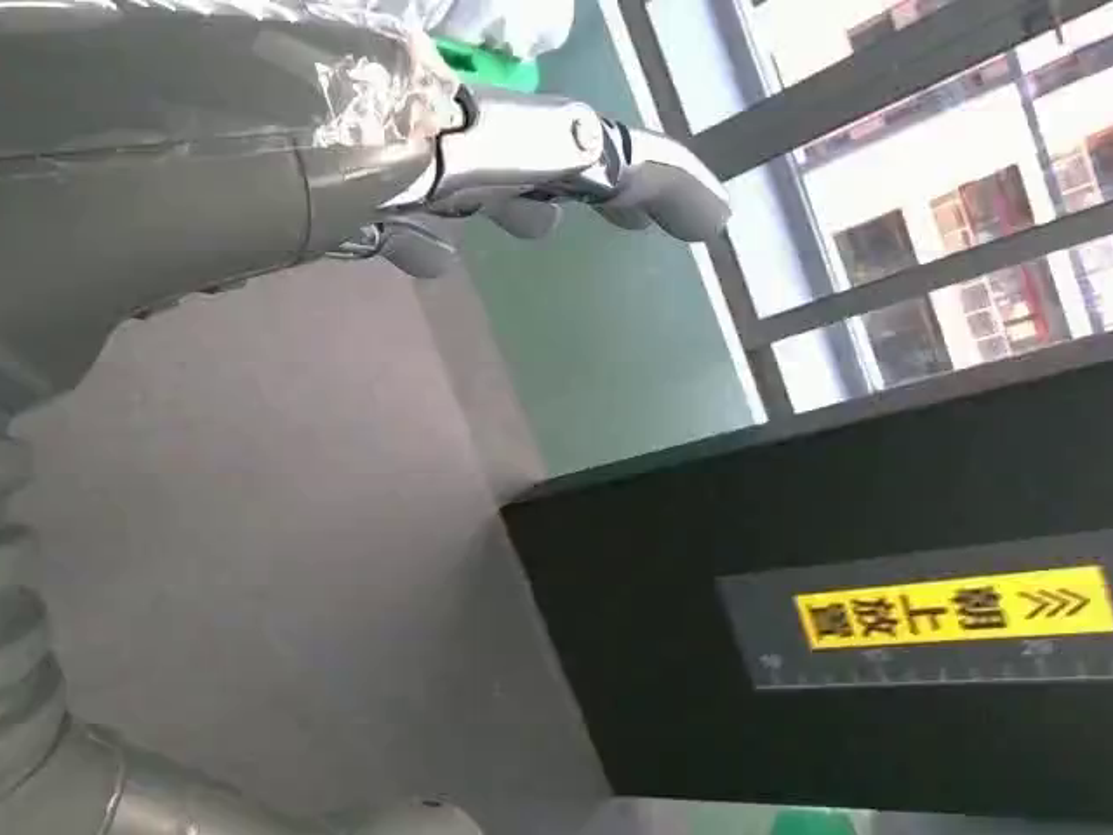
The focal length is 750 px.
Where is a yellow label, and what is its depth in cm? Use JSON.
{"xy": [1033, 604], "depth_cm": 19.8}
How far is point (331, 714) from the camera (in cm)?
22.3
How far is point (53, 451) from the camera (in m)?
0.178
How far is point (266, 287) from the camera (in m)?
0.242
